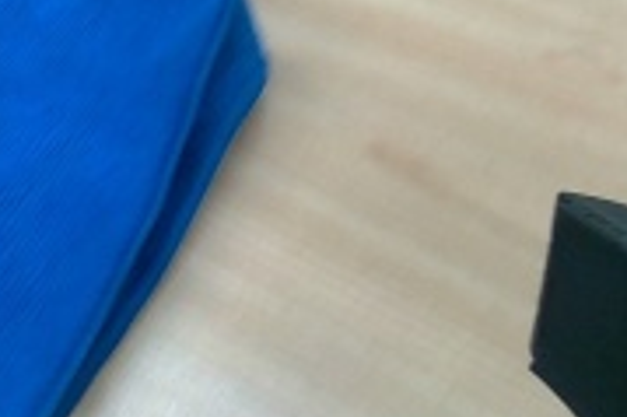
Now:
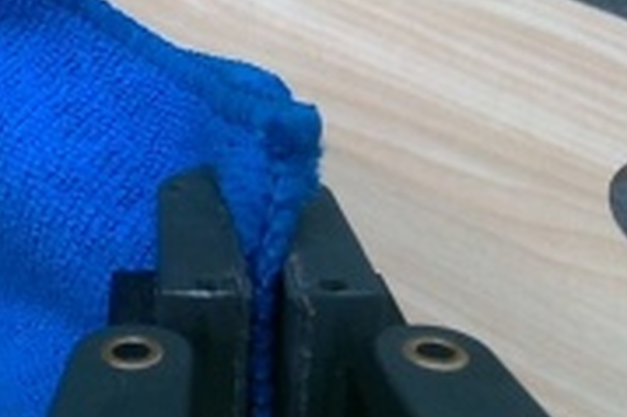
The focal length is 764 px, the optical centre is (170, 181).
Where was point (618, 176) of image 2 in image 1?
out of view
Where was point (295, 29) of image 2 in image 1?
out of view
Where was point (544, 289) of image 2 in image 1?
out of view
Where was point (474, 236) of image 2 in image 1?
out of view
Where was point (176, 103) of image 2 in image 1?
moved
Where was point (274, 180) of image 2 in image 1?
moved
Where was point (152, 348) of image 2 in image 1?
on the gripper
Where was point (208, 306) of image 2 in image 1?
on the gripper
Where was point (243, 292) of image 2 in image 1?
on the gripper
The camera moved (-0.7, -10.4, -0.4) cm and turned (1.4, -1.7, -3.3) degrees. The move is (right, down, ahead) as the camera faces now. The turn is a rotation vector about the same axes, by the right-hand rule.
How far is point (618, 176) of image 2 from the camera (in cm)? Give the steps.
In image 1: out of view, so can't triangulate
Estimated depth ~ 27.2 cm
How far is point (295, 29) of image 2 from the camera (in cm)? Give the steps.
In image 1: out of view, so can't triangulate
Estimated depth ~ 31.5 cm
